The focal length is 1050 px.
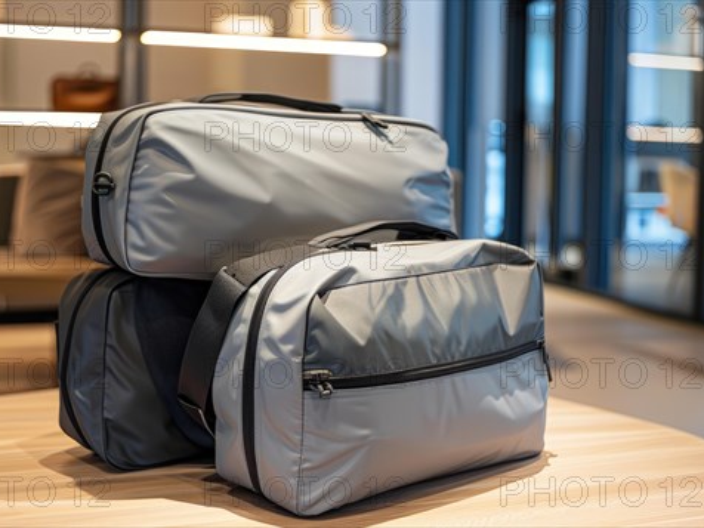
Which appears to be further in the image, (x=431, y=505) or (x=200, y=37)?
(x=200, y=37)

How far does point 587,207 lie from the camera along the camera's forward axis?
6117mm

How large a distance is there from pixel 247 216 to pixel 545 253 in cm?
552

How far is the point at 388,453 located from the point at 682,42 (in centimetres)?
436

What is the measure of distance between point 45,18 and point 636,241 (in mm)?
3446

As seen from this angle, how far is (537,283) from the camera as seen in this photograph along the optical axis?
143 centimetres

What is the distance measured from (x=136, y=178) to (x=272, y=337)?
0.92ft

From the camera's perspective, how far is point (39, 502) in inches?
48.6

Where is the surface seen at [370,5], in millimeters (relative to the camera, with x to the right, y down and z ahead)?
(93, -1305, 5301)

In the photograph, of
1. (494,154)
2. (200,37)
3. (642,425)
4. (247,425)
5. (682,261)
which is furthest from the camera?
(494,154)

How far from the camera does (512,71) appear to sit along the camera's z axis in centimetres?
694

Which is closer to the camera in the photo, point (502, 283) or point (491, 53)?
point (502, 283)

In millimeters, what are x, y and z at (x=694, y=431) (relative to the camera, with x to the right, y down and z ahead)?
(904, 441, 2780)

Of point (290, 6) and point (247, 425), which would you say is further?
point (290, 6)

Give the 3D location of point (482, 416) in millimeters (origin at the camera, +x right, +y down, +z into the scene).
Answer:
(164, 191, 1316)

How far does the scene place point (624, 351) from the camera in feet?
13.8

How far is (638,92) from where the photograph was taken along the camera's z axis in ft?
18.2

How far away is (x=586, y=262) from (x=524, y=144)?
1111mm

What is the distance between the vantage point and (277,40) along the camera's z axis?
338cm

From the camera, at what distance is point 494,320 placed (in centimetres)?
136

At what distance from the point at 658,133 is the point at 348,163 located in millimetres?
4260

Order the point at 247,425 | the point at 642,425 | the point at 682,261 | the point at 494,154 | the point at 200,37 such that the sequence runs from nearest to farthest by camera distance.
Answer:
1. the point at 247,425
2. the point at 642,425
3. the point at 200,37
4. the point at 682,261
5. the point at 494,154

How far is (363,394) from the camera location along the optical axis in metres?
1.20
